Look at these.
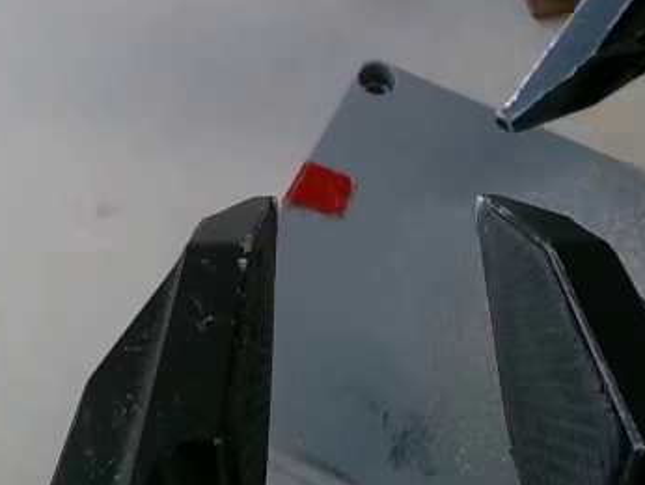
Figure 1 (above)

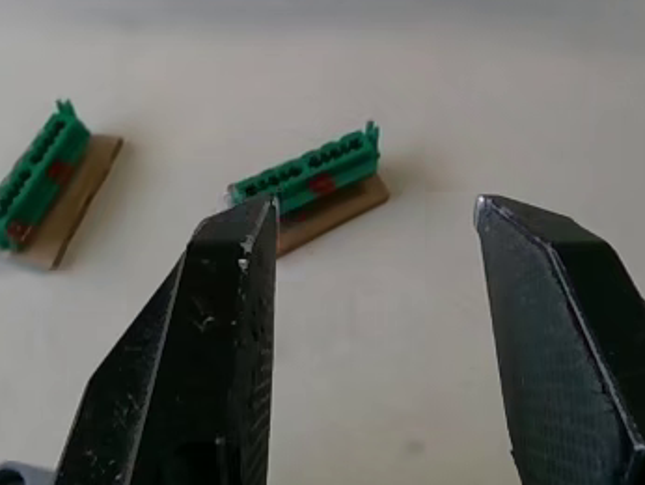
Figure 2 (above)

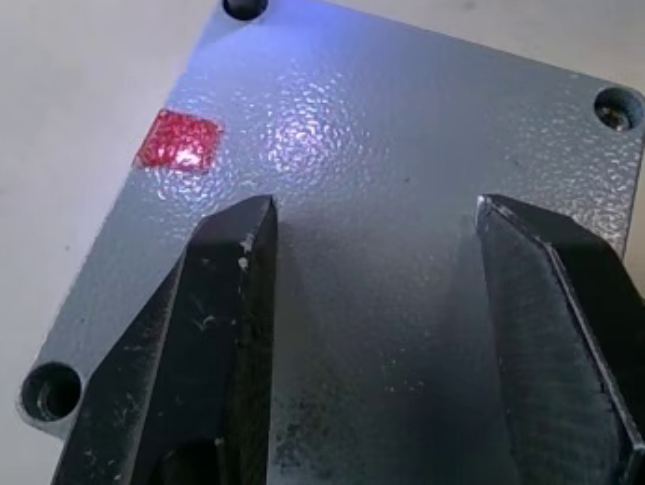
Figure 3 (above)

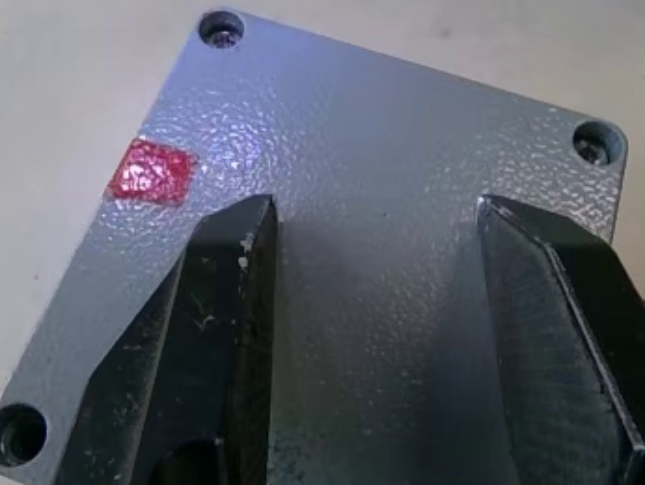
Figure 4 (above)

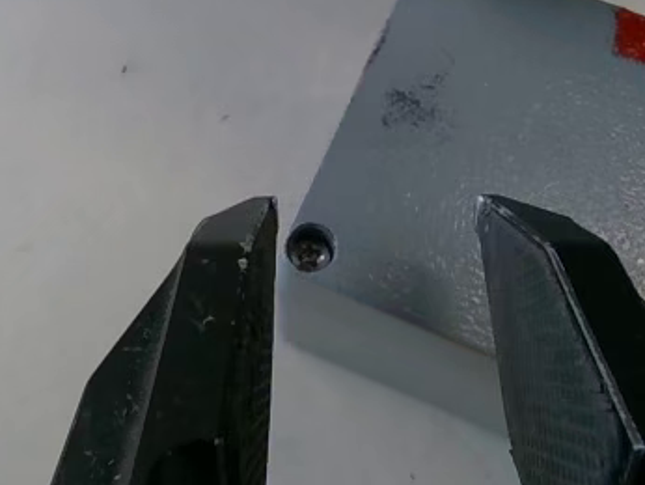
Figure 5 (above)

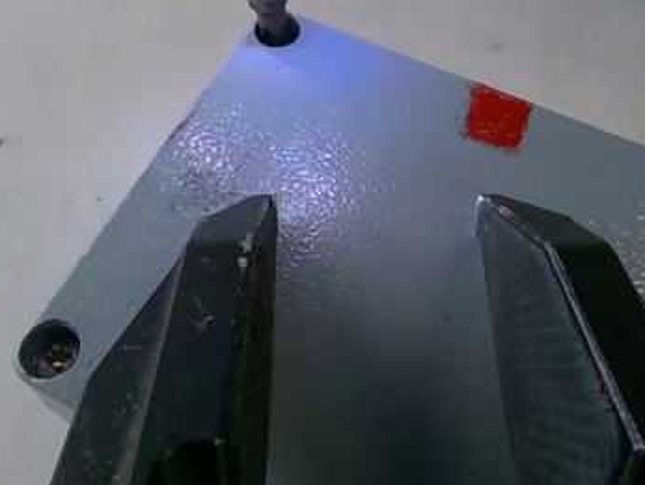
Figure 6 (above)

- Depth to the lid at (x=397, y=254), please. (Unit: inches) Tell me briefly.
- 4.1 in or so.
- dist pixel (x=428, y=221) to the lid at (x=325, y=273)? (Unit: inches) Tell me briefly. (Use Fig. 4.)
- ~0.6 in
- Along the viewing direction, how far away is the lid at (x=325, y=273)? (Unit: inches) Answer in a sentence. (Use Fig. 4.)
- It's roughly 4.0 in from the lens.
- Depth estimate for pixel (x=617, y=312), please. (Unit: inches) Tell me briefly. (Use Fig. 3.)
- Approximately 2.8 in.
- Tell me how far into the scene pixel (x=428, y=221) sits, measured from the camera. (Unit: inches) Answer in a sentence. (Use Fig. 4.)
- The depth is 4.1 in.
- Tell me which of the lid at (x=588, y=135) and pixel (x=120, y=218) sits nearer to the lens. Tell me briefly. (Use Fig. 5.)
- The lid at (x=588, y=135), I think.
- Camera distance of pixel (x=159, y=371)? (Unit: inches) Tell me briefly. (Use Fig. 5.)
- Estimated at 2.5 in.
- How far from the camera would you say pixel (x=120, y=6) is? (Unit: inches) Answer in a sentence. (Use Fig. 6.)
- It's about 7.5 in away.
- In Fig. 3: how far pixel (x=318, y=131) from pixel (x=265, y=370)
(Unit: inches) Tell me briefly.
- ~1.6 in
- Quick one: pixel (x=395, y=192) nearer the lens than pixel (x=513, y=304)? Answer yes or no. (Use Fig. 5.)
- no
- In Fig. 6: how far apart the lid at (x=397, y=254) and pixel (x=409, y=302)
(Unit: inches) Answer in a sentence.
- I get 0.3 in.
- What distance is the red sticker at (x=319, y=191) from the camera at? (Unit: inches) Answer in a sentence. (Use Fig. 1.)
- The depth is 5.4 in.
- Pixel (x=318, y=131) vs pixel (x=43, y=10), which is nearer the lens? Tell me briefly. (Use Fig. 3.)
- Should be pixel (x=318, y=131).
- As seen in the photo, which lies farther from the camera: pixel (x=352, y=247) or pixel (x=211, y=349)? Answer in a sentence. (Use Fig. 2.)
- Pixel (x=352, y=247) is the more distant one.
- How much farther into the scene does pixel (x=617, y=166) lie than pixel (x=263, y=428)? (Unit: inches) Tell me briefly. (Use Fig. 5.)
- Estimated 1.6 in.
